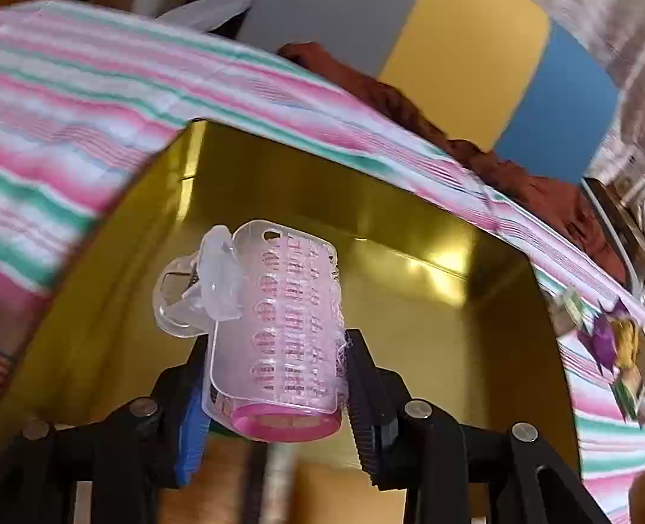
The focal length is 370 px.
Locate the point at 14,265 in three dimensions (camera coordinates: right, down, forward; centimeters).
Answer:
(-16.7, 0.5, 14.9)

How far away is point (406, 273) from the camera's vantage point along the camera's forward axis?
0.894 ft

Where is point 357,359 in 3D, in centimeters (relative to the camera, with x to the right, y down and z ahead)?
(1.1, 2.9, 10.6)

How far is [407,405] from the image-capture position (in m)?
0.083

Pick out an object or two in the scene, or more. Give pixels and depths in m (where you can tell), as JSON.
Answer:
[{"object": "clear plastic clip cover", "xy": [277, 332]}, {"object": "open gold tin", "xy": [428, 210], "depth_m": 0.250}]

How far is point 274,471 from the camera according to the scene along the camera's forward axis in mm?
125

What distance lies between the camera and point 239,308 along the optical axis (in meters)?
0.104

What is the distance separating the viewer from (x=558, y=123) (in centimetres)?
86.5

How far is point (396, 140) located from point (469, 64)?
2.064ft

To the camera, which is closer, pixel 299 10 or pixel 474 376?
pixel 474 376

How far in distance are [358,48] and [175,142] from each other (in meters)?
0.789

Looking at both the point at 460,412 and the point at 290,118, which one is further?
the point at 290,118

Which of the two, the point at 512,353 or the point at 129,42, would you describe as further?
the point at 129,42

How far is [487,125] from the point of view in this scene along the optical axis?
2.916ft

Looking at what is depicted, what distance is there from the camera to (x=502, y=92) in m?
0.829

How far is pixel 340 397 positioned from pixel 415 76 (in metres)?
0.919

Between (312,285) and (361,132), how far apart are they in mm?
294

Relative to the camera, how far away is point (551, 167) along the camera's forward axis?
950 mm
